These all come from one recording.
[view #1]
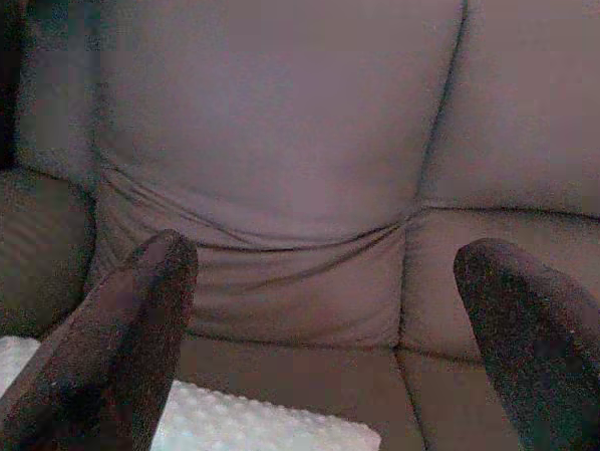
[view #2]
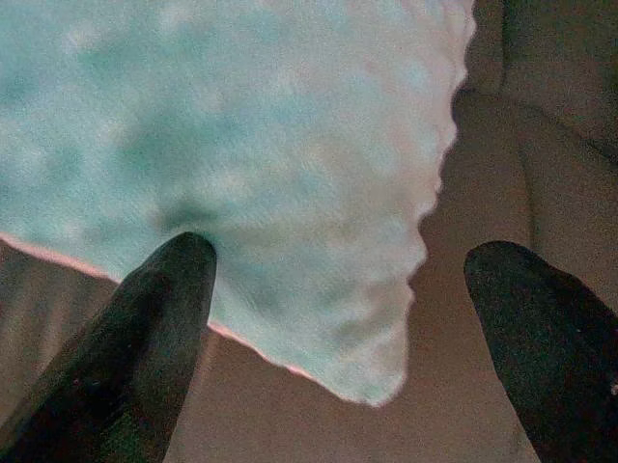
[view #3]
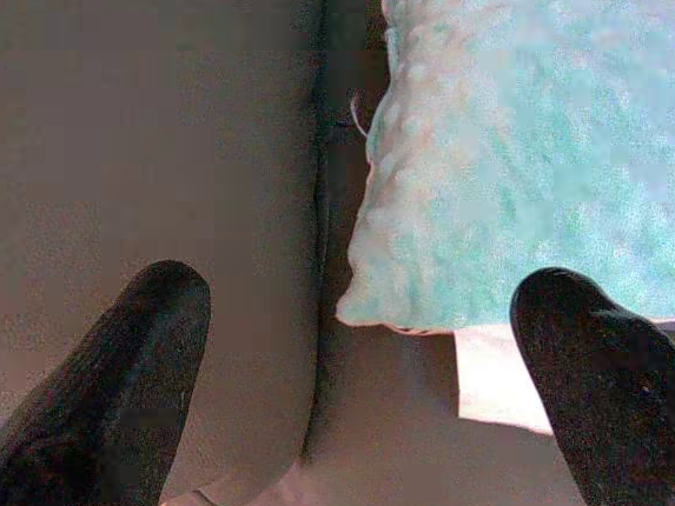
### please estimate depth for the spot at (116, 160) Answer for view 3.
6.4 inches

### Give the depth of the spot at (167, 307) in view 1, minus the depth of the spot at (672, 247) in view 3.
-3.9 inches

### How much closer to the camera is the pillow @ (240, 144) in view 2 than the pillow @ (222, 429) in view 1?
9.8 inches

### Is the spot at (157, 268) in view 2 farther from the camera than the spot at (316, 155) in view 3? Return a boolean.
false

